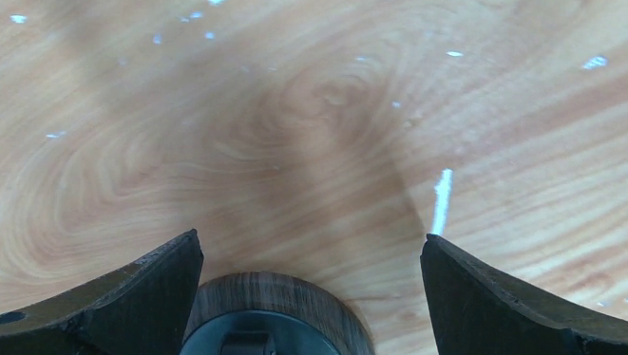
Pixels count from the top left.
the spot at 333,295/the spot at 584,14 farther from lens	spot at 333,295
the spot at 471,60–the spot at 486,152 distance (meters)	0.03
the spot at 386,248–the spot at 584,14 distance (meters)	0.10
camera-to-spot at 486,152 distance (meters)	0.15
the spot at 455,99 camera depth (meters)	0.14
